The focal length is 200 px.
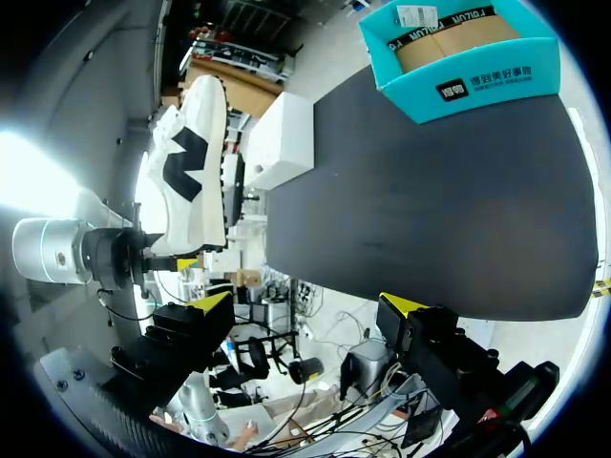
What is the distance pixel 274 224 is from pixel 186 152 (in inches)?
28.65

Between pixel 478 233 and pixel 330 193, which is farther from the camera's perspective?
pixel 330 193

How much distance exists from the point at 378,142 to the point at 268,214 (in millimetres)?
676

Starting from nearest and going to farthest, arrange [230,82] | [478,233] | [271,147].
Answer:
[478,233], [271,147], [230,82]

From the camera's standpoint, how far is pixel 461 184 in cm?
29.9

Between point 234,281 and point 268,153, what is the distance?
3860 millimetres

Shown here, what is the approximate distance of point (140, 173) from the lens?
135.68 inches

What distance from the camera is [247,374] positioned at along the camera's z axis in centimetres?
176.9

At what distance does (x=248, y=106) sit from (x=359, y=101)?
356.2 centimetres

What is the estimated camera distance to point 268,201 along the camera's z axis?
3.335ft

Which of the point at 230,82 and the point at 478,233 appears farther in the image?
the point at 230,82

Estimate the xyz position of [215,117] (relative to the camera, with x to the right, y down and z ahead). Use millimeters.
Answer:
(-127, -149, 231)

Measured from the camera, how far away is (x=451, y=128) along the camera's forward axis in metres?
0.306

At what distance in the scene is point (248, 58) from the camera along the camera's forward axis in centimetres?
243.9

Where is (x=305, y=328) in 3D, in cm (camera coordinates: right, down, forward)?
(-2.2, 109.2, 194.1)

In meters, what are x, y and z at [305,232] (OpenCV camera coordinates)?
(-0.008, 0.025, 0.730)

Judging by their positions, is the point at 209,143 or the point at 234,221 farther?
the point at 234,221

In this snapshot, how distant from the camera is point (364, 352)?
97.9cm

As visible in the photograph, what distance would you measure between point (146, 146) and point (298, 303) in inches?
201.08

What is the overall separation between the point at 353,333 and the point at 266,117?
5.224 ft

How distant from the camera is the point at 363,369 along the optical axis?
35.88 inches

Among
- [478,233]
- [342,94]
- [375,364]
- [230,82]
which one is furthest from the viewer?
[230,82]

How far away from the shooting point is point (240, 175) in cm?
178.7
